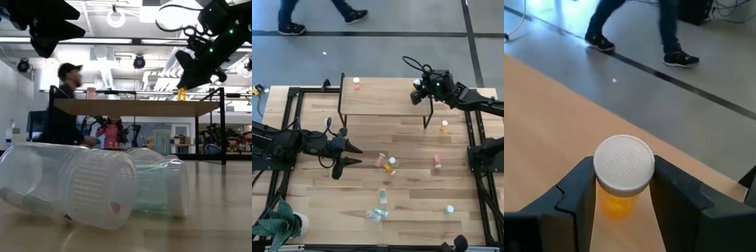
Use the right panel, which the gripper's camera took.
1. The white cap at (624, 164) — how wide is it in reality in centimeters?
roughly 2.5 cm
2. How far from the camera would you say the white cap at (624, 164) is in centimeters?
Around 9.3 cm.
